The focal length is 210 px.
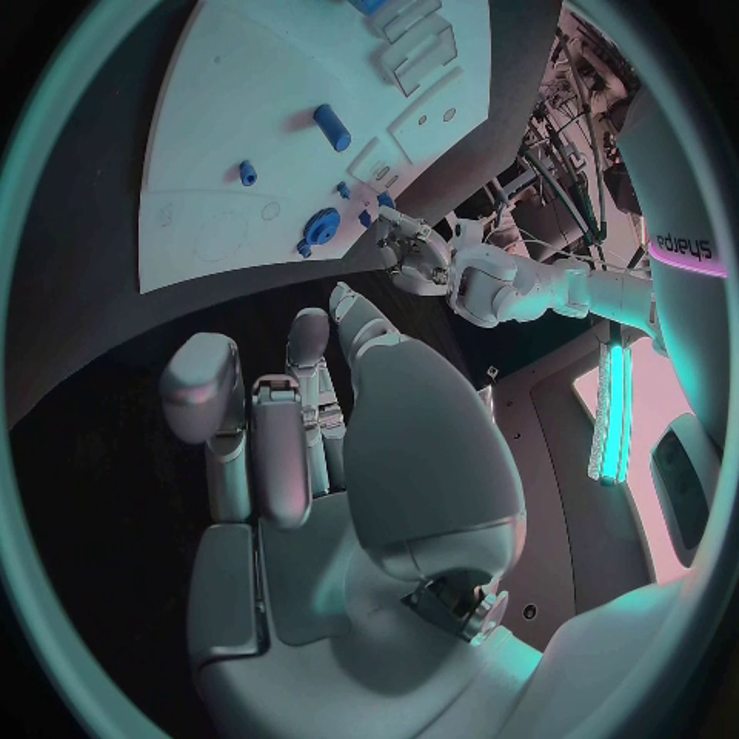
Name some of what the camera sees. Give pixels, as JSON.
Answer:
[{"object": "black counter", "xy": [110, 353]}]

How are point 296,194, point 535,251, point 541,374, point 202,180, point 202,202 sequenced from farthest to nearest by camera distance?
point 541,374, point 535,251, point 296,194, point 202,202, point 202,180

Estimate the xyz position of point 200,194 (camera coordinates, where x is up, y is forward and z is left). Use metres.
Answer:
(0.115, 0.116, 0.135)

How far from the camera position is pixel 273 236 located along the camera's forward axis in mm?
236

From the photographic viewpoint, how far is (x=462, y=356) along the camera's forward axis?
254.2 cm

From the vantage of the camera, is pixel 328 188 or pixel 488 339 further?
pixel 488 339

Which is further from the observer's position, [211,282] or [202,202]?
[211,282]

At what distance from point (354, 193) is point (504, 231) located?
1837mm

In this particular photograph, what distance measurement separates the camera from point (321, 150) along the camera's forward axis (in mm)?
159

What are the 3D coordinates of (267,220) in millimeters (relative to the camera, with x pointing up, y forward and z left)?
(139, 205, 114)

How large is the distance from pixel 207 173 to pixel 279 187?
8.2 cm

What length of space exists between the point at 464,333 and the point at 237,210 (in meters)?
2.72

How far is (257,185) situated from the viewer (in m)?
0.15

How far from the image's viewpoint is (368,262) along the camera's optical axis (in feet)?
2.01

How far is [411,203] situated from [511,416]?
88.55 inches

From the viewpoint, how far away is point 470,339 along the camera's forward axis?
8.088 ft

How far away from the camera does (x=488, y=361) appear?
8.040 feet

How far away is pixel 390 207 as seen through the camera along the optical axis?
0.30 m
